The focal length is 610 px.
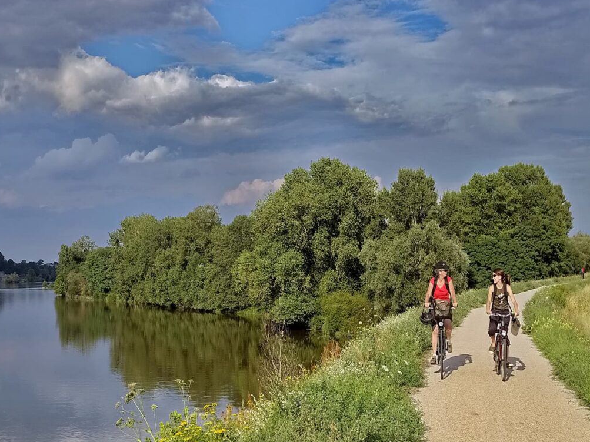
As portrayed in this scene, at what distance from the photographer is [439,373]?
36.0 feet

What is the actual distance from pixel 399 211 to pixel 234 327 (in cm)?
1689

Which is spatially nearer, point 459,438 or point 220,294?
point 459,438

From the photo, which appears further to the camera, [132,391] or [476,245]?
[476,245]

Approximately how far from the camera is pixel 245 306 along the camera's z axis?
194 ft

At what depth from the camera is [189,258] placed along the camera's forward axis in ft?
224

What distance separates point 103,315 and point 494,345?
5531 centimetres

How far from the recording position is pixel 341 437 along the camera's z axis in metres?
6.26

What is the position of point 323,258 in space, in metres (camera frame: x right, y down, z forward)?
(2.00, 2.59, 42.34)

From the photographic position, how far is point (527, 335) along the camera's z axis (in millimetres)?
16772

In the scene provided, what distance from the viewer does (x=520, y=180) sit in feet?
186

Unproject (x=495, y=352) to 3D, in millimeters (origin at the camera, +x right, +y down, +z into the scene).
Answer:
(3565, 2354, 10885)

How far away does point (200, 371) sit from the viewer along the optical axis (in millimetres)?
28553

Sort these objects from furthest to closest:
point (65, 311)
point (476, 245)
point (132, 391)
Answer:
point (65, 311), point (476, 245), point (132, 391)

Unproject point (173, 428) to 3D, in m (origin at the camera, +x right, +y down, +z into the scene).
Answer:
(-1.29, 2.20, 6.48)

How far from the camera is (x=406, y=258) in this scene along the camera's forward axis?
34835 millimetres

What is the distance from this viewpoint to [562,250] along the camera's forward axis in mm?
53560

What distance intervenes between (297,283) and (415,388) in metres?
32.3

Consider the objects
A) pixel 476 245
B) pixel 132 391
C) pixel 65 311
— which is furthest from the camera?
pixel 65 311

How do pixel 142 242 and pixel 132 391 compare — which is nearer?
pixel 132 391

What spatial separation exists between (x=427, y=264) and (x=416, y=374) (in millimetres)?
24922

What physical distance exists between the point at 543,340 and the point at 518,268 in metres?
39.3

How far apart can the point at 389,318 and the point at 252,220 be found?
38.9 m
